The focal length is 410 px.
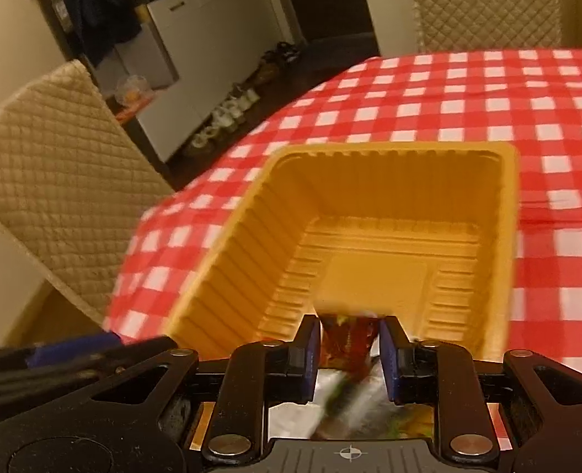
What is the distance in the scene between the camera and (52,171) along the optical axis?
79.6 cm

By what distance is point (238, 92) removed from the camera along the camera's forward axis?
258.6cm

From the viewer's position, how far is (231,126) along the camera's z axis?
2396 millimetres

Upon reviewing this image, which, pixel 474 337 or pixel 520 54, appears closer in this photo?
pixel 474 337

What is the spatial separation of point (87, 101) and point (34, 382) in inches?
36.77

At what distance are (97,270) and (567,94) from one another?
94.9 centimetres

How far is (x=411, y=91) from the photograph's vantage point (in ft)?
1.70

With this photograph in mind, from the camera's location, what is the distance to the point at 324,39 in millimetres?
3124

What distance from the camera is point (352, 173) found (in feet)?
1.15

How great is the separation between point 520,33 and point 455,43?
0.648 ft

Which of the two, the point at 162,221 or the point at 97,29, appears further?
the point at 97,29

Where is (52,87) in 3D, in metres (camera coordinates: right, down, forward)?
(-0.564, -0.332, 0.793)

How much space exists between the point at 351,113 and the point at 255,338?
1.082 feet

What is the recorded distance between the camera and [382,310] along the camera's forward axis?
0.978 ft

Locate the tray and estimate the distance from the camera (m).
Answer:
(508, 198), 0.243 m

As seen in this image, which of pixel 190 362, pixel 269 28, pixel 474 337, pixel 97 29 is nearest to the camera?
pixel 190 362

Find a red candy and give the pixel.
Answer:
(348, 336)

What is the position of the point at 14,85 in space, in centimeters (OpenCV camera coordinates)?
(-145.0, -74.2, 165.9)

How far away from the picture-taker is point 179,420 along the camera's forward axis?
3.02 inches
